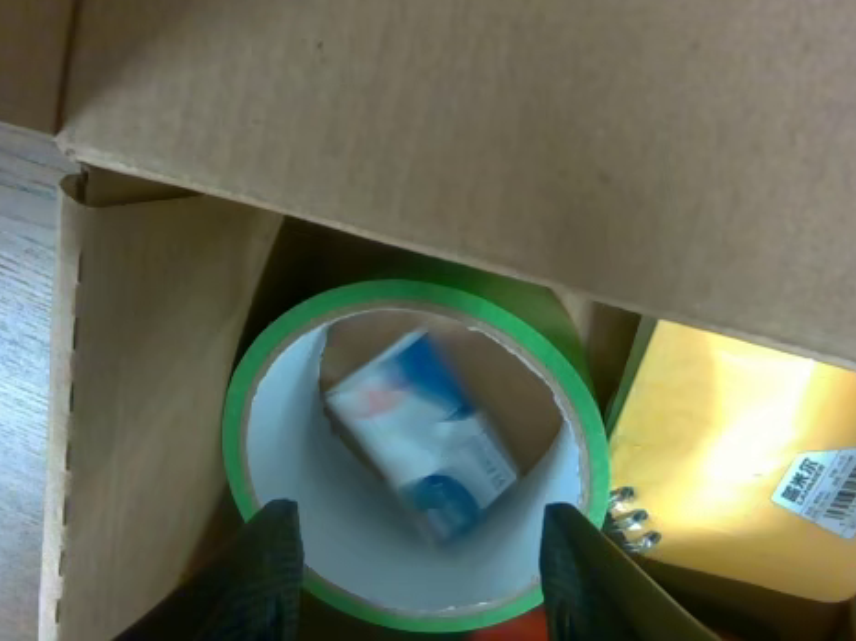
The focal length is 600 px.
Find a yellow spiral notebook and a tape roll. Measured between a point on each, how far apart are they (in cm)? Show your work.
Yellow spiral notebook: at (781, 450), depth ≈ 14.7 cm
Tape roll: at (414, 586), depth ≈ 15.2 cm
Offset in the image plane ≈ 9.8 cm
Depth offset = 15.2 - 14.7 = 0.5 cm
Distance = sqrt(offset in the image plane^2 + depth offset^2) = sqrt(9.8^2 + 0.5^2) = 9.8 cm
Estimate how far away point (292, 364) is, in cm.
15.3
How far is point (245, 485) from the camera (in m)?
0.14
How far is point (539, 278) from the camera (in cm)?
7.1
